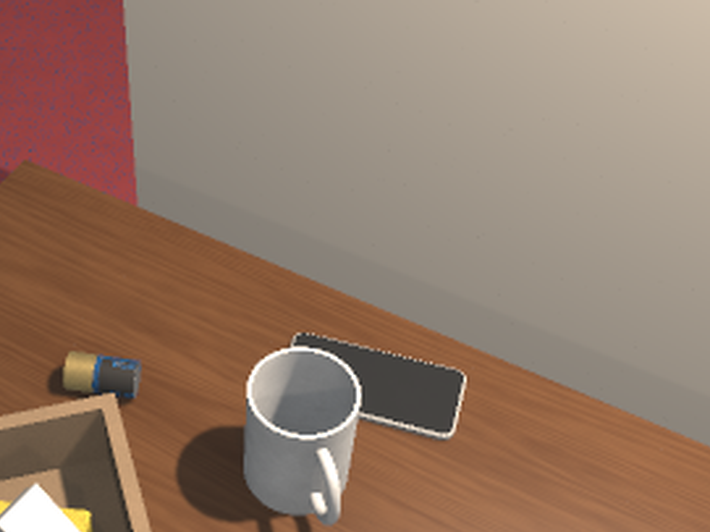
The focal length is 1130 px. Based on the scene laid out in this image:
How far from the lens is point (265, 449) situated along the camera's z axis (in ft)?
2.754

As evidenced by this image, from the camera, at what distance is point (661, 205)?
44.03 inches

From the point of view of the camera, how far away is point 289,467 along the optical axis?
0.843 m

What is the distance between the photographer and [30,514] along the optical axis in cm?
76.0

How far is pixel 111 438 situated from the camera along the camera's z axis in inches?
32.80

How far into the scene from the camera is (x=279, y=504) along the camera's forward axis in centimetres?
88.6

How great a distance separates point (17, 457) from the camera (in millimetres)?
860

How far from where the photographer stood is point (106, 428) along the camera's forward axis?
85.4 cm

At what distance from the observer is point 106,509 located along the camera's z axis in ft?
2.861
